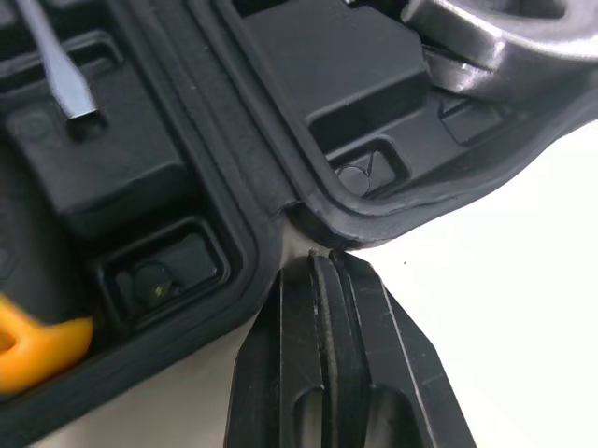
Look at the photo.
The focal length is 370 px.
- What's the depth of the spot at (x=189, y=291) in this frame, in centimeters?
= 8.7
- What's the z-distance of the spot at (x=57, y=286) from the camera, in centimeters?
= 7.6
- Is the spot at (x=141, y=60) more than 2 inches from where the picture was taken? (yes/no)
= yes
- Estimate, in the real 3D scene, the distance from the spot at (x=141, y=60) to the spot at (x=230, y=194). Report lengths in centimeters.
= 4.2
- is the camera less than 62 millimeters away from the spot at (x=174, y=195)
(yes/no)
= no
